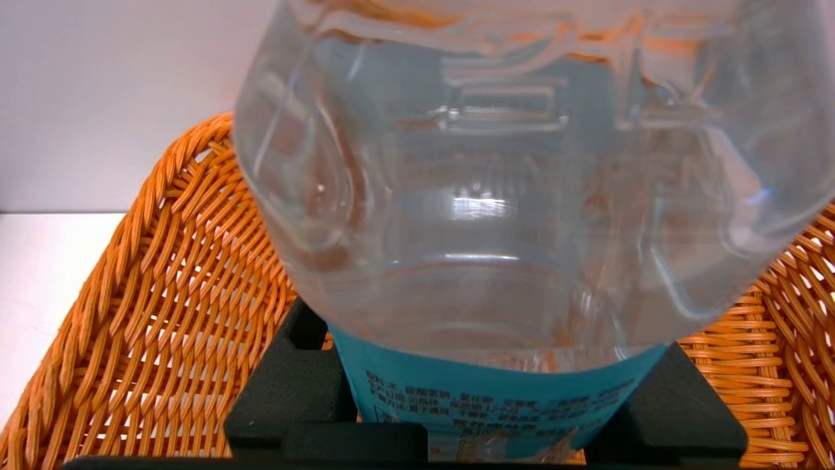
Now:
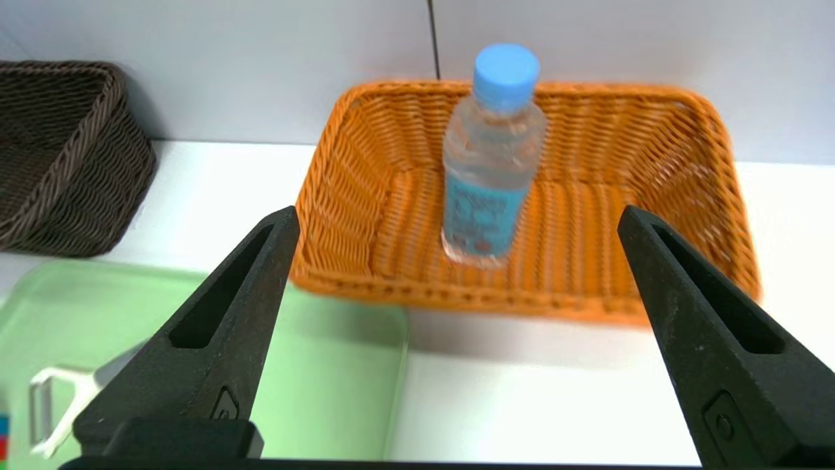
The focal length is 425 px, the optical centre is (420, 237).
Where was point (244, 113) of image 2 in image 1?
[78, 170]
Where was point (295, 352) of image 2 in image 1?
out of view
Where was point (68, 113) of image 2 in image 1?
out of view
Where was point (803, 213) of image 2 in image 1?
out of view
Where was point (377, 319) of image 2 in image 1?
out of view
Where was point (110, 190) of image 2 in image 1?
out of view
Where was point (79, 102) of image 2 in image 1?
out of view
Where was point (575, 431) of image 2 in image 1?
out of view
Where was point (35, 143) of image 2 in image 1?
out of view
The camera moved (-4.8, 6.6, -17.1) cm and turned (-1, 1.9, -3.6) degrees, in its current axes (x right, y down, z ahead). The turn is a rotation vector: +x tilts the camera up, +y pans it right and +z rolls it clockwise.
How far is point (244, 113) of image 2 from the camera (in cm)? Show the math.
Same point in image 1: (78, 170)
Lens distortion: small
Corrected for the turn = (78, 170) rotated by (1, -1.9, 3.6) degrees = (58, 138)
Parallax in x = 58 − 244 = -186 px
Pixels from centre = 58 − 420 = -362 px
Depth = (focal length × move right − pixels from centre × move ahead) ÷ parallax = (425 × (-4.8) − (-362) × (-17.1)) ÷ (-186) = (-2040 − 6190.2) ÷ (-186) = -8230.2 ÷ (-186) = 44.2 cm
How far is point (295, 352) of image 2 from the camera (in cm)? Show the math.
Same point in image 1: out of view, so can't triangulate
Depth ≈ 34.1 cm
